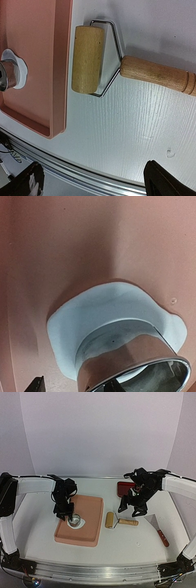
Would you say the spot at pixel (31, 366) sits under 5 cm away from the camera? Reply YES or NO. NO
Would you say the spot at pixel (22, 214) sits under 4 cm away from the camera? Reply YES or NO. NO
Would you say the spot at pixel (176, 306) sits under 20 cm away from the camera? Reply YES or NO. YES
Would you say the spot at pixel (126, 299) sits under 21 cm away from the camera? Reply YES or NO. YES
